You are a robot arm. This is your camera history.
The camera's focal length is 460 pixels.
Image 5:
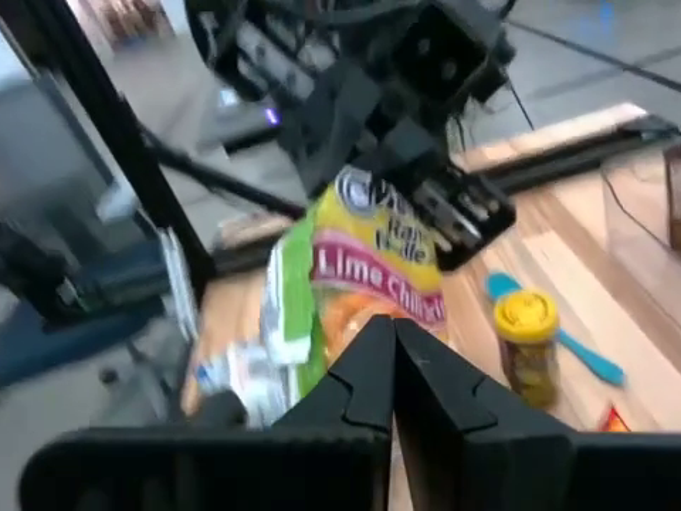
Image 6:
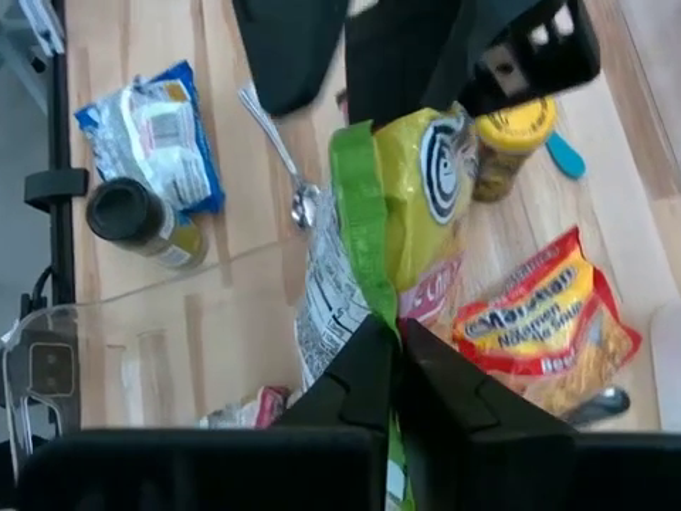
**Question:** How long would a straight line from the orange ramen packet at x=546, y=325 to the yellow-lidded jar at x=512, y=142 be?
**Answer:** Approximately 12.1 centimeters.

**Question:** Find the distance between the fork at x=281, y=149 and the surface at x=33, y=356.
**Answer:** Approximately 25.5 centimeters.

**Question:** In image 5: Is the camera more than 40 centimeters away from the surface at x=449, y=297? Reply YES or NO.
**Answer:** YES.

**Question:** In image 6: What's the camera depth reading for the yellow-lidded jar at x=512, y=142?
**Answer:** Approximately 28.6 centimeters.

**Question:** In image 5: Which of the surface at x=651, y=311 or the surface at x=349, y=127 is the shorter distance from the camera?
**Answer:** The surface at x=349, y=127.

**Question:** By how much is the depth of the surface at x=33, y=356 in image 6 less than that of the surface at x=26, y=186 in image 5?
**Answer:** 112.0 centimeters.

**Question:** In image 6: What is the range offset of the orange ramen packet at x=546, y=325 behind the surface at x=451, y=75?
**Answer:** Approximately 19.6 centimeters.

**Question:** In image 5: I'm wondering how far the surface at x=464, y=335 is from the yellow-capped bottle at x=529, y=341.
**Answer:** Approximately 15.1 centimeters.

